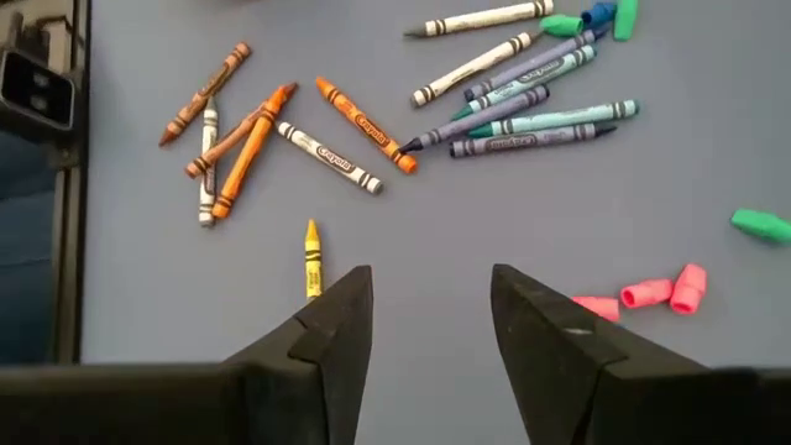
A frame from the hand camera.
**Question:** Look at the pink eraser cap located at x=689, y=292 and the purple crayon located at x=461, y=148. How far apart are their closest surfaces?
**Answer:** ~8 cm

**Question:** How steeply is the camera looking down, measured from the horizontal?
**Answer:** ~73 degrees

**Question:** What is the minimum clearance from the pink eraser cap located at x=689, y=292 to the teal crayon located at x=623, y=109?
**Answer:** ~8 cm

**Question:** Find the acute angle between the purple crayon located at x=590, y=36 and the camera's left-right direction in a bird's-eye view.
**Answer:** ~23 degrees

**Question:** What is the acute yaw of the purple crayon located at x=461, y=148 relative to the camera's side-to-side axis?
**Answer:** ~4 degrees

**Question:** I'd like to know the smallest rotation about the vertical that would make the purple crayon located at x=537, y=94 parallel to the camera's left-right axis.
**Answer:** ~22 degrees

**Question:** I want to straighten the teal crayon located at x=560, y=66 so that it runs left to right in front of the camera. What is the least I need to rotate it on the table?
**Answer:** ~24 degrees

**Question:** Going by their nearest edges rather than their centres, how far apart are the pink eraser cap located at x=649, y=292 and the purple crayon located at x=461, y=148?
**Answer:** ~8 cm

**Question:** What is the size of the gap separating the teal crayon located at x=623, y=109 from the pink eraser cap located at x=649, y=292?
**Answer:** ~9 cm

